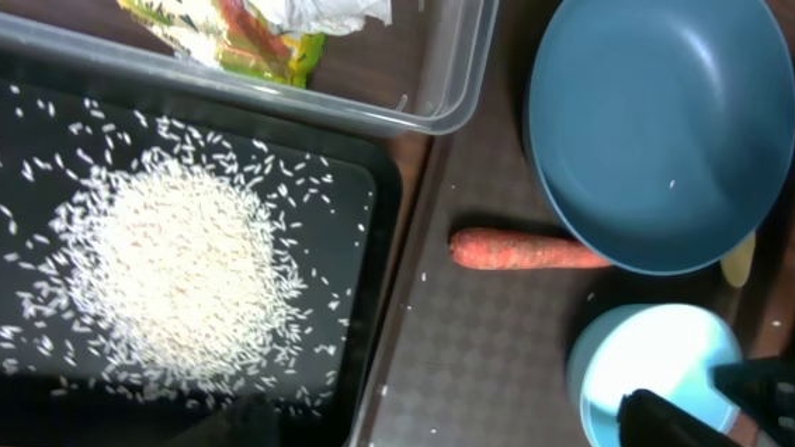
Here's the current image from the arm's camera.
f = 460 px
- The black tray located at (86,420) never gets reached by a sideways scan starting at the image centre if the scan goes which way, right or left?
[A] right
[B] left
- [A] right
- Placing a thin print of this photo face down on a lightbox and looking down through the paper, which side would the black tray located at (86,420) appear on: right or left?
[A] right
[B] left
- [A] right
